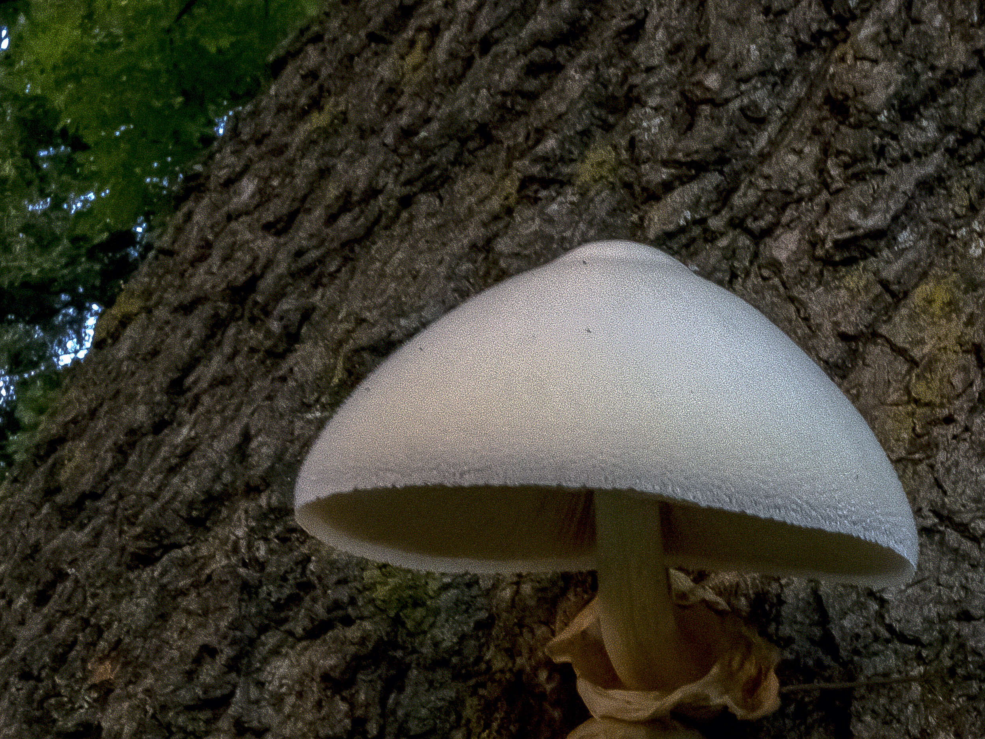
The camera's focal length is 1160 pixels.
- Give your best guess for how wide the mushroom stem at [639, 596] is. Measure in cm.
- Close to 1.6 cm.
